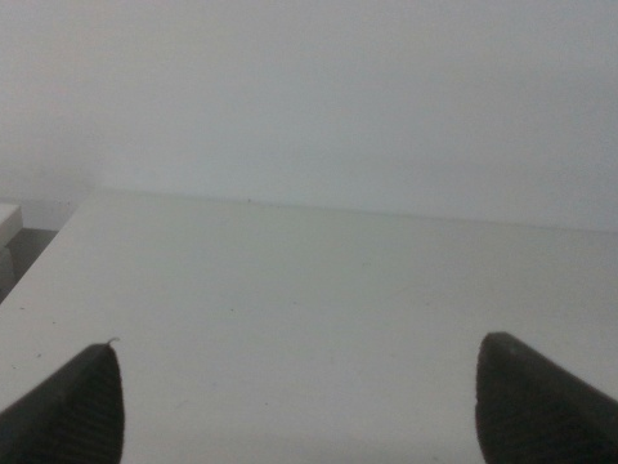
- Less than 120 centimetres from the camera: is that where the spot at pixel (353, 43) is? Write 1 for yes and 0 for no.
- 1
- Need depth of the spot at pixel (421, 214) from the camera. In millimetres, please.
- 675 millimetres.
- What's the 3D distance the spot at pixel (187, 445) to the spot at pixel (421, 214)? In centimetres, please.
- 41.7 centimetres.
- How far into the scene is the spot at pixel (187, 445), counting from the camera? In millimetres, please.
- 340 millimetres.
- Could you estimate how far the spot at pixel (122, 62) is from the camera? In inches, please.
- 23.3 inches.
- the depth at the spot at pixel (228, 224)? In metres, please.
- 0.605 metres.
